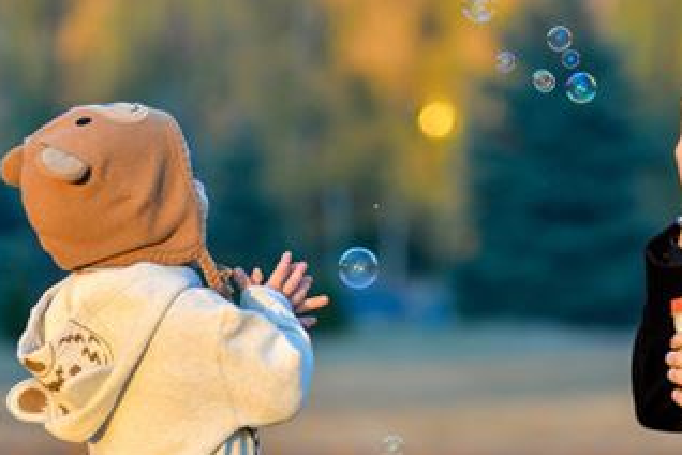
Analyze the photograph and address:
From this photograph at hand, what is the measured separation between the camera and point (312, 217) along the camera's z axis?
31.6 meters

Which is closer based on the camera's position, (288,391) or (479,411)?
(288,391)

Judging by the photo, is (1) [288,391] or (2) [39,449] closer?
(1) [288,391]

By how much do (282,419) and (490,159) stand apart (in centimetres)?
2372

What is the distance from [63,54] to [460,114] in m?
7.08

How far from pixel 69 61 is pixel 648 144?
10.3 m

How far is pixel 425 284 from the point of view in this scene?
32.5m

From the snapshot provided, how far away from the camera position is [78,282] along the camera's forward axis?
2.84m

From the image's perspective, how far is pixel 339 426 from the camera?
14.0 m

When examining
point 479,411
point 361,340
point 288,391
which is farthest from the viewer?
point 361,340

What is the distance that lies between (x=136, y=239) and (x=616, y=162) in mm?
22553

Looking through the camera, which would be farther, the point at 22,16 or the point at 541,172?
the point at 22,16

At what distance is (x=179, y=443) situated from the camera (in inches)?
108

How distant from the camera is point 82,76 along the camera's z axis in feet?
99.0

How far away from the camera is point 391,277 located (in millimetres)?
31651

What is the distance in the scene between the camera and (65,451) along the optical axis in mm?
11740

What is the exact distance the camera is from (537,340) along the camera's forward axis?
23.9 meters

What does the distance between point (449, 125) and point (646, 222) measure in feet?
70.5

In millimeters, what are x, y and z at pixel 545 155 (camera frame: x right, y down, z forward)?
(2862, -1004, 25399)

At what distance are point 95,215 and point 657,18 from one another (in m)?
26.3

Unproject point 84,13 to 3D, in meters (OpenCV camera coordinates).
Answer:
(-4.29, -3.58, 30.67)

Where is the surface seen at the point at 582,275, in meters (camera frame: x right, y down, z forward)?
(3.40, 0.68, 25.57)

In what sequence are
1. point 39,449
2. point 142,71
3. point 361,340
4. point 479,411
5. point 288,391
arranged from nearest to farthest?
point 288,391 → point 39,449 → point 479,411 → point 361,340 → point 142,71
